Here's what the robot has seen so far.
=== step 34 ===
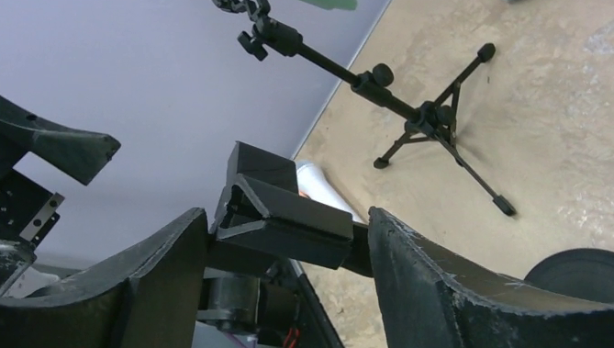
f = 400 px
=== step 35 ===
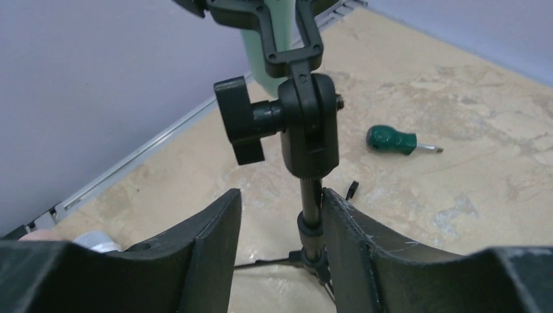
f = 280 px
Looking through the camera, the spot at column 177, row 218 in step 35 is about 35.6 centimetres away.
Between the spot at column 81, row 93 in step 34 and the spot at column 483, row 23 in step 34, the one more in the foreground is the spot at column 483, row 23 in step 34.
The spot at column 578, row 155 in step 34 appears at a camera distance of 35.4 centimetres.
